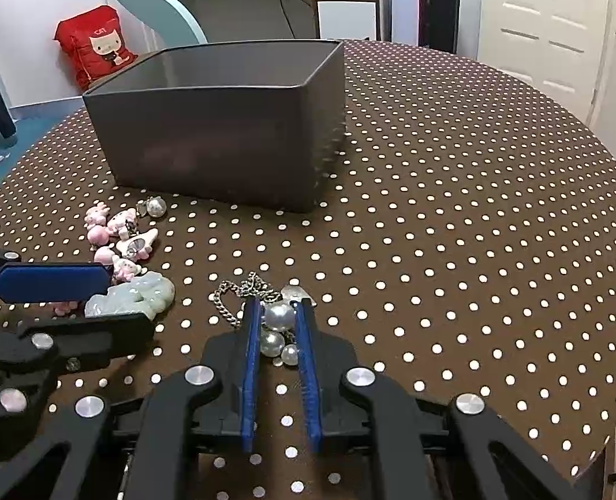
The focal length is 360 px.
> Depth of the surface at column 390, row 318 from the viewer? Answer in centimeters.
approximately 13.8 centimeters
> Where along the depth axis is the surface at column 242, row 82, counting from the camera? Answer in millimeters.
approximately 233 millimeters
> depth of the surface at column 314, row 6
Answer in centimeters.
approximately 131.5 centimeters
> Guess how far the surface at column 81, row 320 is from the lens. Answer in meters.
approximately 0.101 meters
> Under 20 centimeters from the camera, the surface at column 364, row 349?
yep
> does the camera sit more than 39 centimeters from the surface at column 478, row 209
nope
